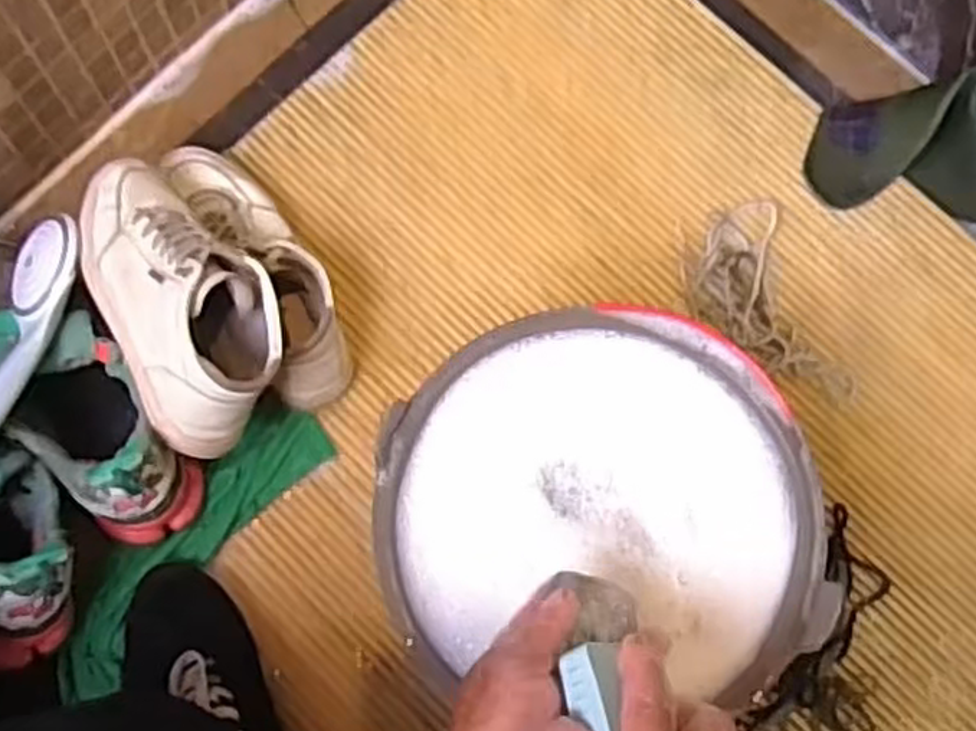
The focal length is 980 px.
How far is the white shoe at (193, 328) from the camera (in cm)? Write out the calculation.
Opposite edges: (109, 163), (237, 444)
True size across the line of sight: about 21.8 cm
Size in pixels = sqrt((237 - 109)^2 + (444 - 163)^2) = 309 px
Distance from the camera = focal length * true size / size in pixels = 980 * 21.8 / 309 = 69.1 cm
